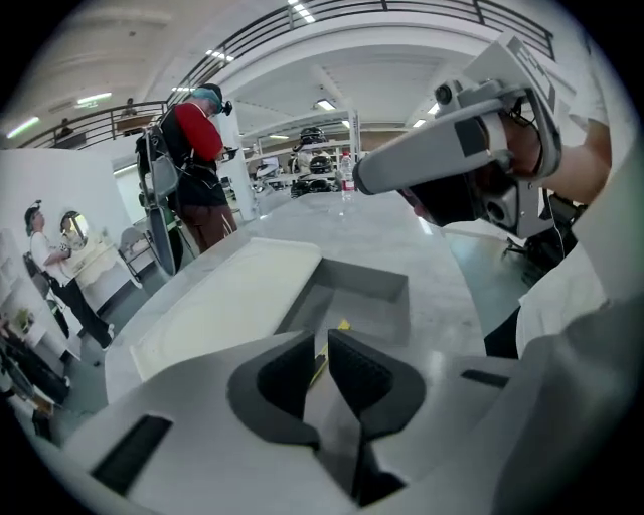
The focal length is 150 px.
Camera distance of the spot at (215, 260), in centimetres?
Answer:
38.3cm.
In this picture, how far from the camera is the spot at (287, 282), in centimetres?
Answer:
17.7cm.
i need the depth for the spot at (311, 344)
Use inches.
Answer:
3.8in.
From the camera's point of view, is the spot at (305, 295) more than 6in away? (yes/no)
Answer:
Yes.
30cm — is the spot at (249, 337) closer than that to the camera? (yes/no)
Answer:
Yes.
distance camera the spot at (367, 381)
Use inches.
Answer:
2.5in.
